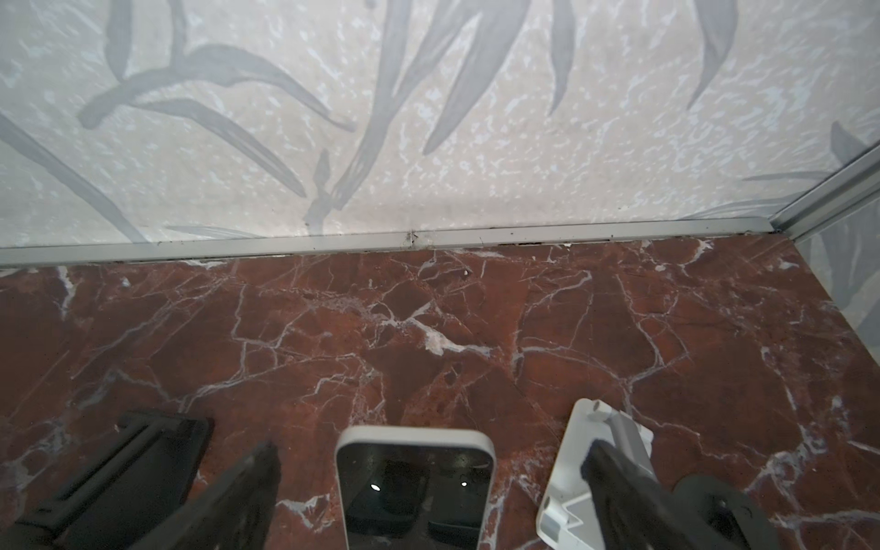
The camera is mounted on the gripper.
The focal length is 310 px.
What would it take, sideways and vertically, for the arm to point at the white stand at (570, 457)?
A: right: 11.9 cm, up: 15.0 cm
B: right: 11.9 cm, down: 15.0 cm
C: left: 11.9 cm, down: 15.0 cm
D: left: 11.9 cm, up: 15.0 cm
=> B
